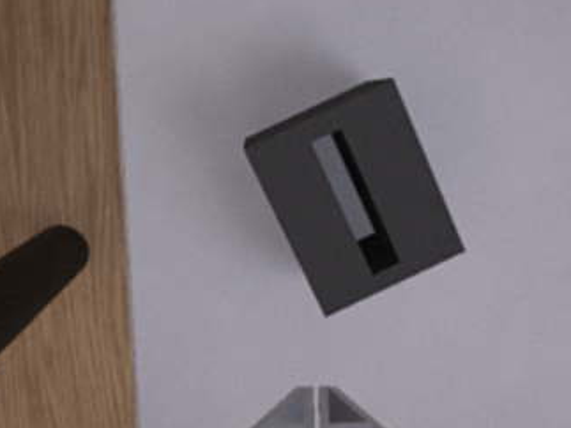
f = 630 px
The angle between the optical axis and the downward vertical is 11 deg.
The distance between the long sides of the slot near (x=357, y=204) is 0.4 in.
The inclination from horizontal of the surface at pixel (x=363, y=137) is 0 deg.
